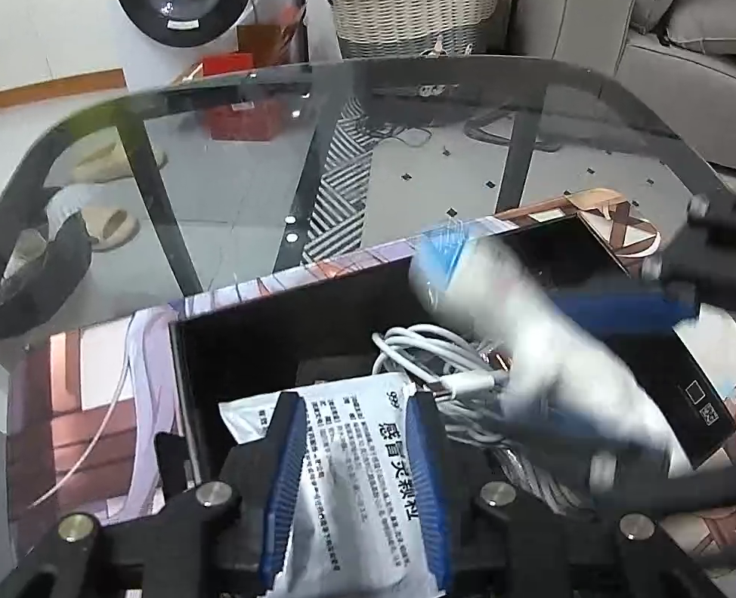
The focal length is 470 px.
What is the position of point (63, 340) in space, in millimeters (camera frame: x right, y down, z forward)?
(-177, 25, 229)

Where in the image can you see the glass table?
(225, 177)

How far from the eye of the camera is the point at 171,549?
6.3 cm

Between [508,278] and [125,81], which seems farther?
[125,81]

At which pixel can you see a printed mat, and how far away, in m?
[74,388], 0.210 m

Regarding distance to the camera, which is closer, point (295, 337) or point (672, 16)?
point (295, 337)

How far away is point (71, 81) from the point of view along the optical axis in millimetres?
1337

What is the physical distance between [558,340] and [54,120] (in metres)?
1.751

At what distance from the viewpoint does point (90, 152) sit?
432 millimetres

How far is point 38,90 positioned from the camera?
1354mm

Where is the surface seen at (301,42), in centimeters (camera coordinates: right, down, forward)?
(-19.1, -74.1, 119.0)

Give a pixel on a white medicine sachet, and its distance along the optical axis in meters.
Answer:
(354,509), 0.133 meters

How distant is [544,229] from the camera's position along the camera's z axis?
18.7 cm

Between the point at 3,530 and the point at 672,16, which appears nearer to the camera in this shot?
the point at 3,530

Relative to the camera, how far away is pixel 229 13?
1.017 metres

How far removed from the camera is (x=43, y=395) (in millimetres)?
206

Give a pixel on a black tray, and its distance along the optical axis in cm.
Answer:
(240, 343), 16.8 cm

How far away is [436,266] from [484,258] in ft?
0.051

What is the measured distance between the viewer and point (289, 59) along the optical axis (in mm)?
1195

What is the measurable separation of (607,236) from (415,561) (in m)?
0.251

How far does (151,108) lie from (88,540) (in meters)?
0.494

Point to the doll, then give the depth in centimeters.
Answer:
(520, 328), 13.9 centimeters
